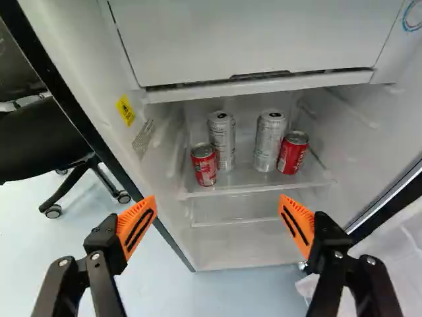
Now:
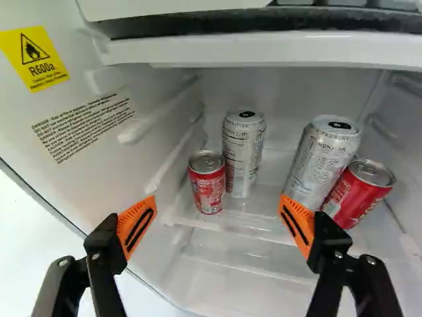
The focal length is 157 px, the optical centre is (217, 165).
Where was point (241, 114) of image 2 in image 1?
[218, 116]
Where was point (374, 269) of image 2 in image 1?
on the gripper
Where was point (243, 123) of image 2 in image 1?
[221, 122]
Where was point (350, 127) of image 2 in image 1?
[280, 115]
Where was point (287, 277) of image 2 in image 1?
[267, 219]
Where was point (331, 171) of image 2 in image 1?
[276, 142]
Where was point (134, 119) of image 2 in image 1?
[156, 131]
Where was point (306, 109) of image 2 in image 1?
[258, 102]
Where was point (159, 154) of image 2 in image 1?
[169, 152]
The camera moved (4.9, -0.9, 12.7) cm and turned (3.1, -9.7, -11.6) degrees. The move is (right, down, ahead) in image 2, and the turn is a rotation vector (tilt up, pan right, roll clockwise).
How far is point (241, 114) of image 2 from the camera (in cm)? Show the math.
Same point in image 1: (218, 116)
Lens distortion: small
Corrected for the turn = (218, 116) rotated by (-3.1, 9.7, 11.6) degrees = (254, 128)
Shift in y = 128 − 114 = 14 px
Pixels from centre = 128 − 165 = -37 px
Depth = (focal length × move down − pixels from centre × move ahead) / shift = (157 × (-0.9) − (-37) × 12.7) / 14 = (-141.3 − (-469.9)) / 14 = 328.6 / 14 = 23.5 cm
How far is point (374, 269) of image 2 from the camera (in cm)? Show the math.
Same point in image 1: it moves with the camera, so can't triangulate
Depth ≈ 9.3 cm
